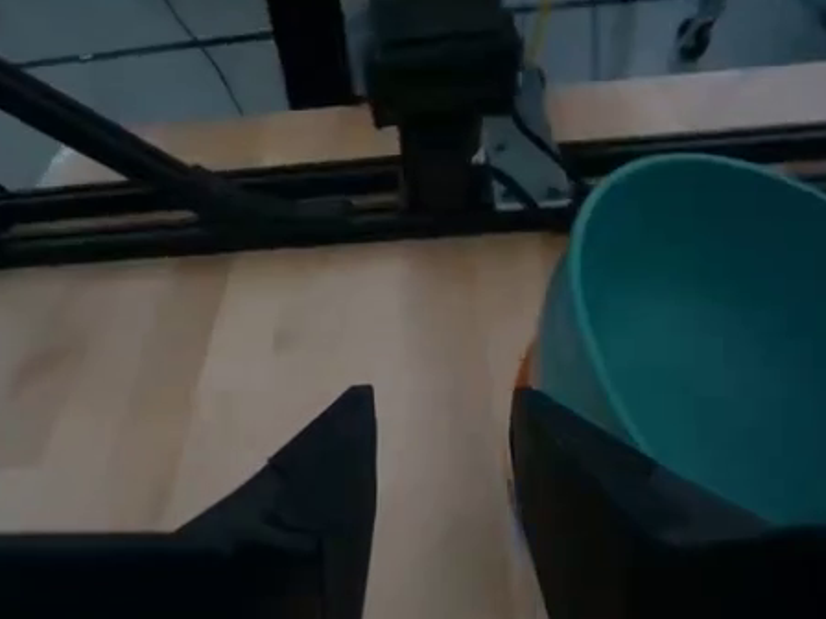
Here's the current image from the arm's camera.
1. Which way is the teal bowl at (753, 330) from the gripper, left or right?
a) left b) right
b) right
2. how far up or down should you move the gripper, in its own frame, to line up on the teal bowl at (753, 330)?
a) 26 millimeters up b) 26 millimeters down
b) 26 millimeters down
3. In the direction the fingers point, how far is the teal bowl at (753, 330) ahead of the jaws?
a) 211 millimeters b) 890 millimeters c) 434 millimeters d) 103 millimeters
d) 103 millimeters
